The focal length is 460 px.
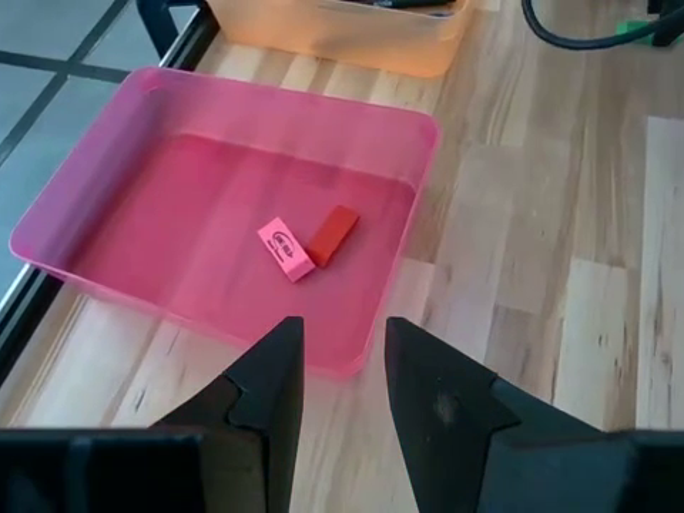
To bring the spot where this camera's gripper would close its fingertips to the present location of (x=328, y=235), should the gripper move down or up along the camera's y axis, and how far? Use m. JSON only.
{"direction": "up", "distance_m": 0.035}

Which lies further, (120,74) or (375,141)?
(120,74)

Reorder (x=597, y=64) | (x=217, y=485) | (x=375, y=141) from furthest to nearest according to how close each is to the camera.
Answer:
1. (x=597, y=64)
2. (x=375, y=141)
3. (x=217, y=485)

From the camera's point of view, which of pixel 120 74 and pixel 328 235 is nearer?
pixel 328 235

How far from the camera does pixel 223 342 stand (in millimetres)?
322

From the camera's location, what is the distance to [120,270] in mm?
354

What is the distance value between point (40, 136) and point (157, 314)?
187.1cm

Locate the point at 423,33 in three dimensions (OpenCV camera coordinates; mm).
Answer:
(67, -184, 387)

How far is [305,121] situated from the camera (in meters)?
0.365

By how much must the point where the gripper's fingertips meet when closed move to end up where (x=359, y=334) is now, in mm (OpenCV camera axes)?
(9, 33, 208)

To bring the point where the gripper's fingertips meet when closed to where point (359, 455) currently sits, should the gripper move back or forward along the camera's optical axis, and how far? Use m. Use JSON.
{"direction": "forward", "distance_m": 0.172}

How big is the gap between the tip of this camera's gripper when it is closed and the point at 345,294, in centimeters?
22.3

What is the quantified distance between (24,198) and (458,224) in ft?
5.853

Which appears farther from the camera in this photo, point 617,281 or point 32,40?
point 32,40

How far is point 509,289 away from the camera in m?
0.325

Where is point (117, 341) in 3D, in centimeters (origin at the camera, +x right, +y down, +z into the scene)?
(-16.6, 6.3, 32.8)

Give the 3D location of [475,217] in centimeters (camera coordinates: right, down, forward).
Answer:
(10.0, -2.9, 35.5)

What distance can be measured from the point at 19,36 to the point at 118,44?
22.51 inches

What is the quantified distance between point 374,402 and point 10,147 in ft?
6.719

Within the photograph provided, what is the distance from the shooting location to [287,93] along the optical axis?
13.52 inches

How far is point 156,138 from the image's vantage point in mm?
409

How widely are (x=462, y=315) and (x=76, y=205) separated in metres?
0.301

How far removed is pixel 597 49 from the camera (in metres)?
0.425

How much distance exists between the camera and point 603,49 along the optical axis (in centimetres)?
42.6

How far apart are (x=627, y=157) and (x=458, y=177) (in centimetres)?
12.8

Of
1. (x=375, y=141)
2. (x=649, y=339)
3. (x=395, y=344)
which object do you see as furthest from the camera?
(x=375, y=141)

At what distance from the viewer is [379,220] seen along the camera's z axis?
0.360 m
